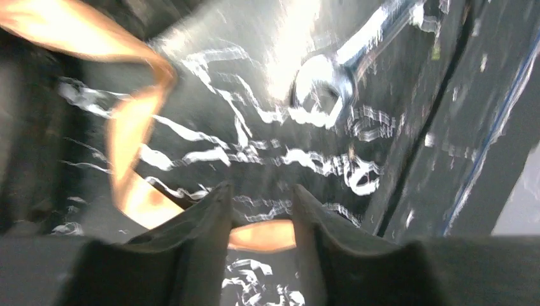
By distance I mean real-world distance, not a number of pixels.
* **the spot at pixel (237, 194)–the spot at pixel (418, 229) distance:** 184 mm.
* **the spot at pixel (118, 88)–the spot at pixel (195, 128) distance:** 57 mm.
* **the spot at pixel (304, 255)–the spot at pixel (402, 59) distance:** 186 mm.
* **the spot at pixel (402, 59) depth estimate:** 215 mm.
* **camera-to-spot at pixel (118, 88) distance:** 183 mm.
